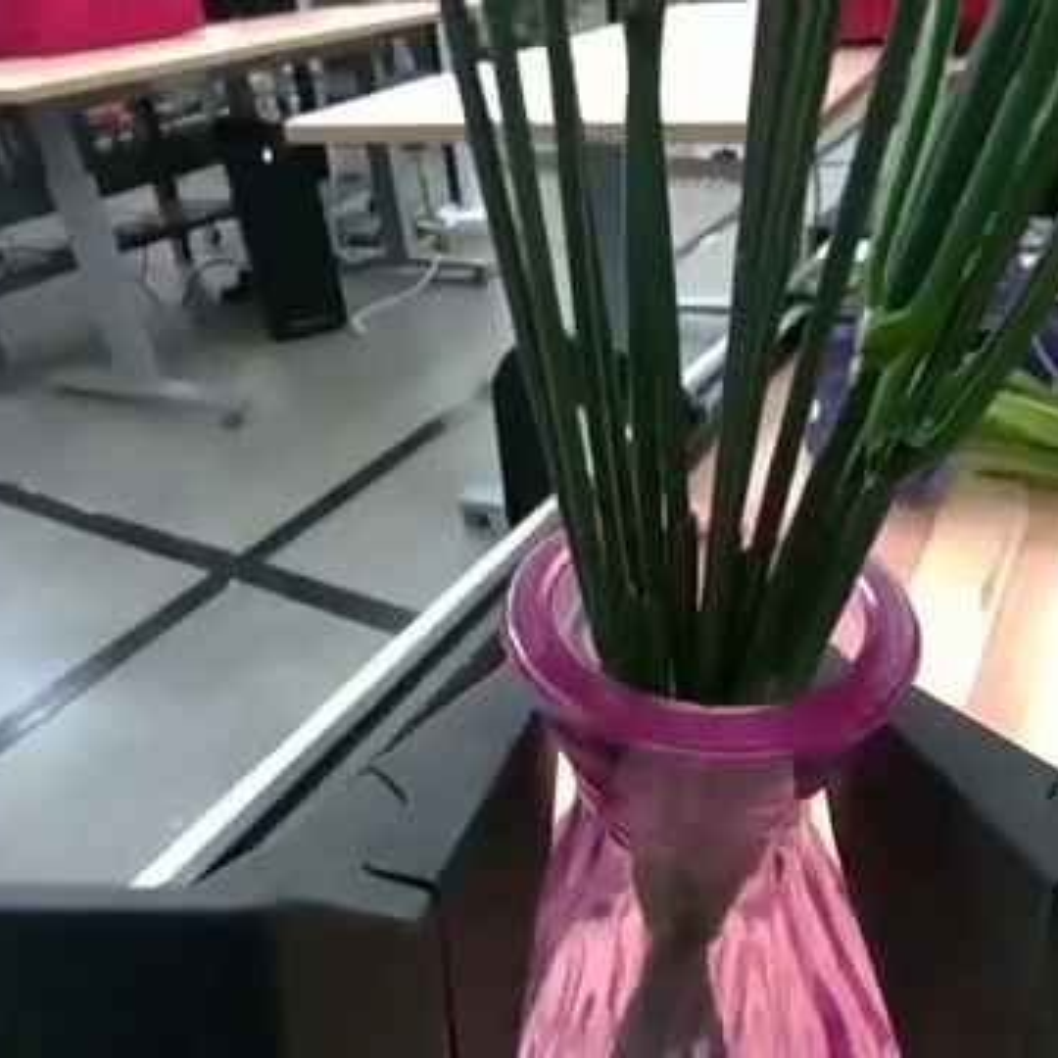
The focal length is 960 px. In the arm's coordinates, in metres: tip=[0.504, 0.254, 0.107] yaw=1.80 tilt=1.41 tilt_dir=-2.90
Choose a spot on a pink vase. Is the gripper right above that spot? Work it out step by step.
Pink vase: at (700, 950)
Where the gripper would land: (699, 702)
Gap right in the picture: about -0.003 m
Gap up in the picture: about -0.021 m
Picture right, in the arm's axes = (cos(yaw), sin(yaw)) = (cos(1.80), sin(1.80)) = (-0.227, 0.974)
Picture up, in the arm's axes = (-sin(yaw), cos(yaw)) = (-0.974, -0.227)
Move = gap right * picture right + gap up * picture up = -0.003 * (-0.227, 0.974) + (-0.021) * (-0.974, -0.227) = (0.021, 0.002) m
Goal = tip + move = (0.504, 0.254) + (0.021, 0.002) = (0.525, 0.256) m
Distance to move = sqrt(0.021^2 + 0.002^2) = 0.021 m
Lined up (within 0.02 m)? 0.021 >= 0.02, so no
